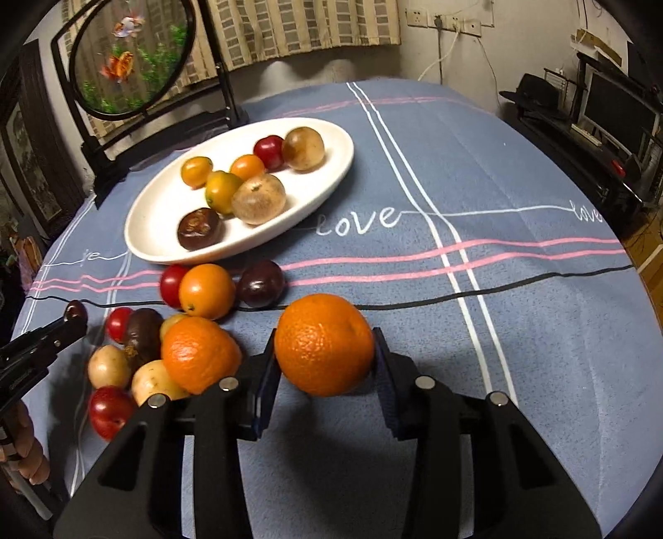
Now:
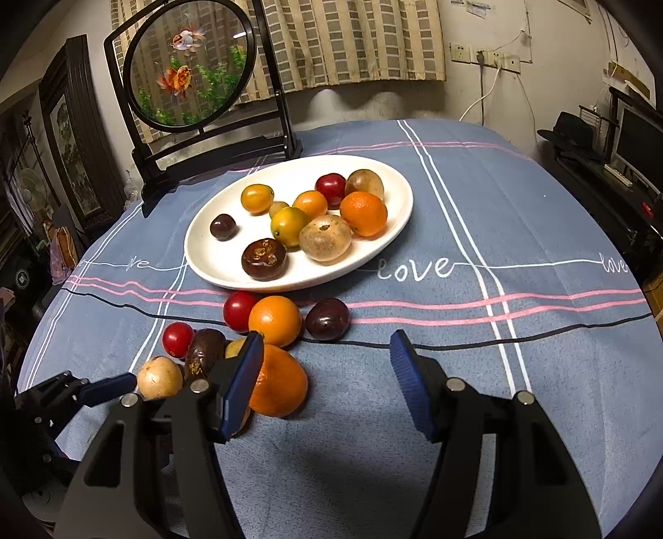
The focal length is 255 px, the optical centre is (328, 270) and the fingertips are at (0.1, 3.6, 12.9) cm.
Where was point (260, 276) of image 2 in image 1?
[194, 247]
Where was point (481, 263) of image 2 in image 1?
[433, 210]
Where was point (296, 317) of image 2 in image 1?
[228, 285]
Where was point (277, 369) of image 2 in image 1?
[202, 342]
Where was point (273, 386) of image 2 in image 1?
[197, 361]
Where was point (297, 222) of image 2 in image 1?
[229, 186]
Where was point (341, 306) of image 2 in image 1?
[275, 268]
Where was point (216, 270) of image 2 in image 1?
[154, 248]
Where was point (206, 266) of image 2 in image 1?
[145, 246]
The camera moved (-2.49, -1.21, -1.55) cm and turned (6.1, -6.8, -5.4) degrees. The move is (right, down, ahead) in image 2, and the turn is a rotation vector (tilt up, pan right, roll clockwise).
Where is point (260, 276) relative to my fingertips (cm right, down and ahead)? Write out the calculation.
Match in image 1: (194, 247)
Lens distortion: too large to triangulate
Depth: about 21.1 cm
Right of the camera: about -5.8 cm
Down from the camera: about 0.5 cm
From the fingertips = (right, down, depth) - fingertips = (-5.8, 0.5, 21.1) - (0.1, 3.6, 12.9) = (-5.9, -3.1, 8.2) cm
Is that point where the fingertips would close? no
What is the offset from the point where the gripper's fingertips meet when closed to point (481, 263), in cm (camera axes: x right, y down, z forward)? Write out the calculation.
Match in image 1: (433, 210)
Lens distortion: too large to triangulate
Depth: about 18.8 cm
Right of the camera: about 13.0 cm
Down from the camera: about -0.7 cm
From the fingertips = (right, down, depth) - fingertips = (13.0, -0.7, 18.8) - (0.1, 3.6, 12.9) = (12.9, -4.3, 5.9) cm
Is that point where the fingertips would close? no
